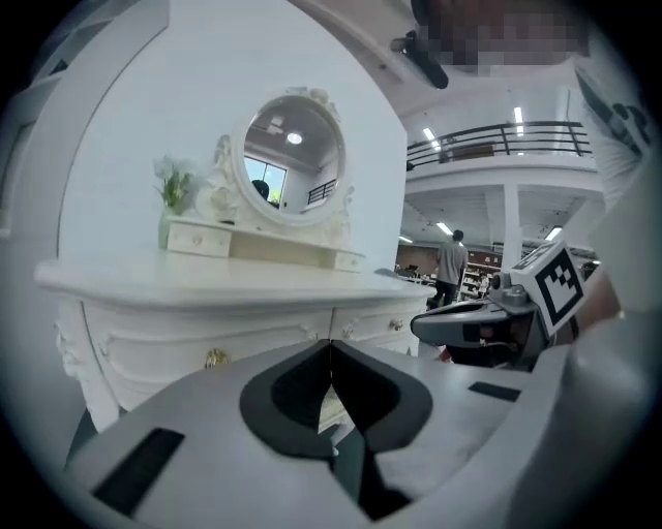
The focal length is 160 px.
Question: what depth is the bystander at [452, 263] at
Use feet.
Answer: around 6.9 feet

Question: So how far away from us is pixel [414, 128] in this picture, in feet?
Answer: around 9.8 feet

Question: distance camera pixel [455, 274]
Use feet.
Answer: around 6.8 feet

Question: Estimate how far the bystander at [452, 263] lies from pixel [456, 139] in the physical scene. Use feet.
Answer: around 9.2 feet

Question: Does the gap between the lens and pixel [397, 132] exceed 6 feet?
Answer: no

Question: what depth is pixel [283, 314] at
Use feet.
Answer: around 0.7 feet

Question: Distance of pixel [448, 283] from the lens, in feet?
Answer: around 6.9 feet

